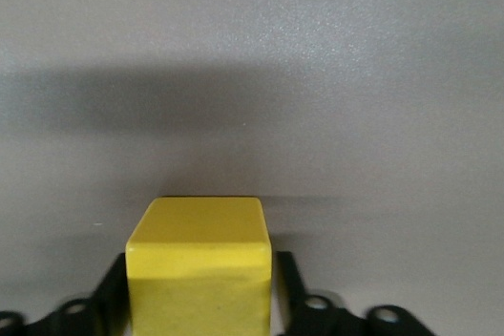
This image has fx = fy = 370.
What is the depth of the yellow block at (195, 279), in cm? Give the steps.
True size ≈ 4.8 cm
Edges: (128, 279), (269, 279)
Apparent size = 269 - 128 = 141 px
Depth = focal length · true size / apparent size = 370 · 4.8 / 141 = 12.6 cm
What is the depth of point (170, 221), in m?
0.14
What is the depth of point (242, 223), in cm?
14.0
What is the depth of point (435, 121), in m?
0.16
